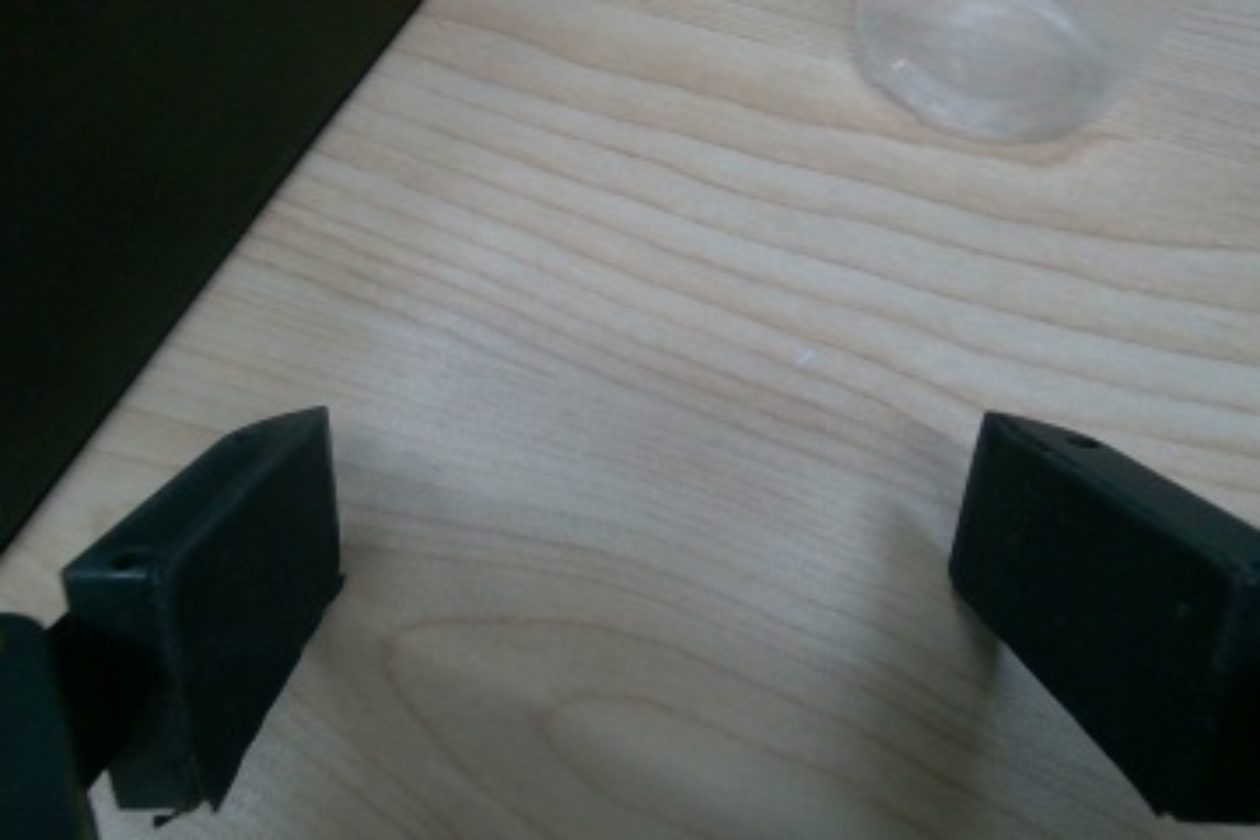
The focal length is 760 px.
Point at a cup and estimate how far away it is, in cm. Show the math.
Location: (985, 61)
Endpoints: (859, 71), (1132, 71)
Apparent span = 1132 - 859 = 273 px
True span ≈ 5.2 cm
Depth = focal length * true span / apparent span = 760 * 5.2 / 273 = 14.5 cm
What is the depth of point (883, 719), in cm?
9.2
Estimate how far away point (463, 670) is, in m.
0.095
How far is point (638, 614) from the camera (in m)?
0.098
